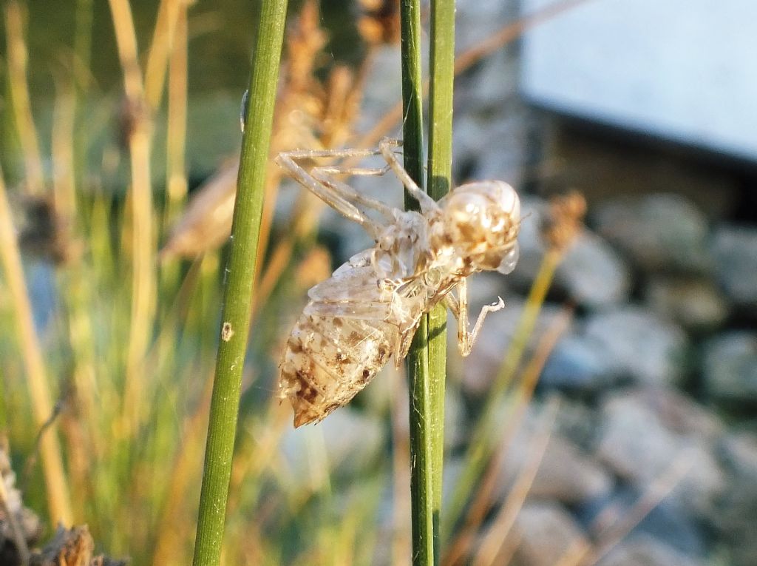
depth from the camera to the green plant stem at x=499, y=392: 0.259 m
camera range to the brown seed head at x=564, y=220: 0.224 m
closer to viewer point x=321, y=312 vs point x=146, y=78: point x=321, y=312
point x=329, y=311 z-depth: 0.167 m
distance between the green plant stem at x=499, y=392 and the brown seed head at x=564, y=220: 0.053 m
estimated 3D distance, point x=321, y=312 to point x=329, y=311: 0.001 m
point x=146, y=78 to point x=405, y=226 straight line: 0.132 m
